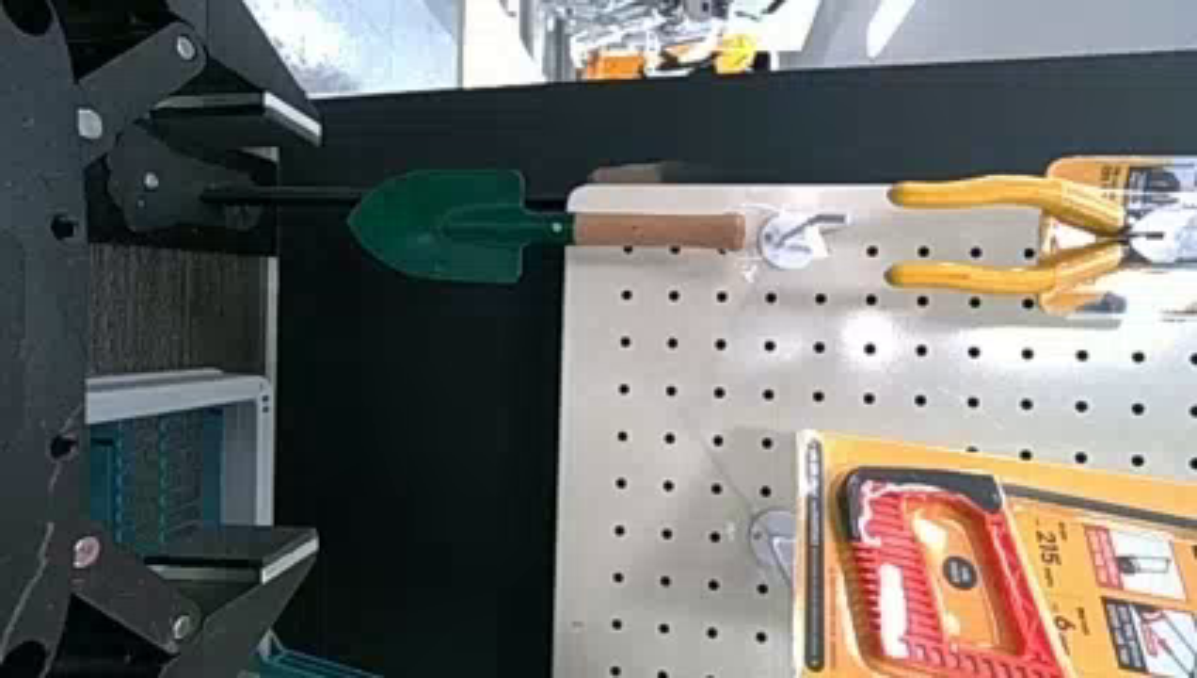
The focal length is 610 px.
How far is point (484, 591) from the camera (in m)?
0.44
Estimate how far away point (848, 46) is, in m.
1.83
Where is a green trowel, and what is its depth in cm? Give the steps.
Location: (436, 224)
Edge pixels: (351, 226), (743, 226)
Apparent span = 743 − 351 = 392 px
Actual span ≈ 20.5 cm
Depth = focal length × actual span ÷ apparent span = 610 × 20.5 ÷ 392 = 31.9 cm
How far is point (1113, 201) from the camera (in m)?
0.27
